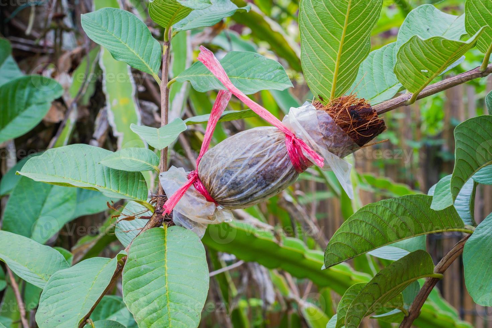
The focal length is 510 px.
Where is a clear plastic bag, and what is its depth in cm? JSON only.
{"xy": [257, 167], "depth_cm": 39.7}
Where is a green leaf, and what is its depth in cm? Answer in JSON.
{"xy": [389, 226], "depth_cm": 42.7}
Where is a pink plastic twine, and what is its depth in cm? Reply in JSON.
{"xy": [264, 114], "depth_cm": 40.5}
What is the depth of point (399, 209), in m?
0.429
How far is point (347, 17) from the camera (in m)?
0.395
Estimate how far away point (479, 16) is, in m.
0.393
